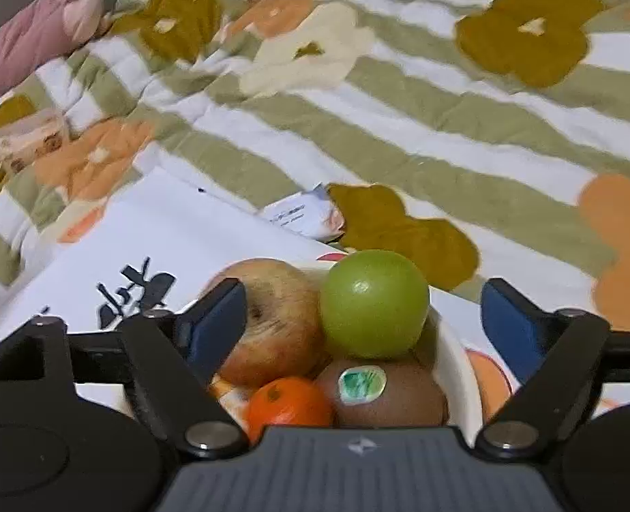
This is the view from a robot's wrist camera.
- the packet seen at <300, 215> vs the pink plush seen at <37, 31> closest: the packet
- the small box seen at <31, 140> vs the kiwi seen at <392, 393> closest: the kiwi
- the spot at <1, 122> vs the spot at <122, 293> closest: the spot at <122, 293>
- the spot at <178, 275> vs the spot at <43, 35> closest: the spot at <178, 275>
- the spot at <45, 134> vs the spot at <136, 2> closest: the spot at <45, 134>
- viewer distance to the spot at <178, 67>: 98.8 cm
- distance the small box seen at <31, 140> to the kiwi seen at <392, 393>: 90.2 cm
